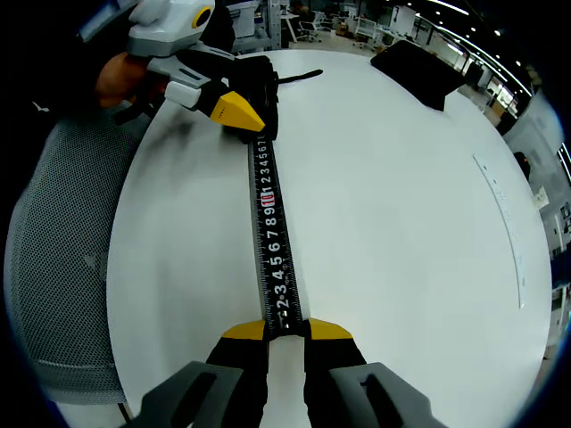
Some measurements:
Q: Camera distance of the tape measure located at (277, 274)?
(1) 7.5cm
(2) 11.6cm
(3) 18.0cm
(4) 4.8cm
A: (2) 11.6cm
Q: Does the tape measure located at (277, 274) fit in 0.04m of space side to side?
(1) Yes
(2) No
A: (1) Yes
